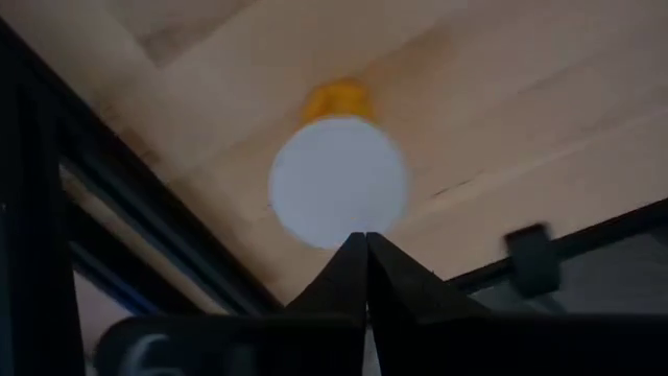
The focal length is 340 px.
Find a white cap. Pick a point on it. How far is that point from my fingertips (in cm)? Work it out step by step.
Where the fingertips would meet: pixel (367, 250), depth ≈ 11.0 cm
White cap: pixel (339, 172), depth ≈ 10.9 cm
Ahead = object depth − fingertip depth = 10.9 − 11.0 = -0.1 cm
Right of the fingertips ≈ -0.9 cm
Down from the fingertips ≈ -2.5 cm
Total distance = √(ahead² + right² + down²) = √((-0.1)² + (-0.9)² + (-2.5)²) = 2.7 cm
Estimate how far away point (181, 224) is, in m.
0.19
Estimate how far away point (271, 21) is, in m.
0.14
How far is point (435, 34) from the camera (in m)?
0.15
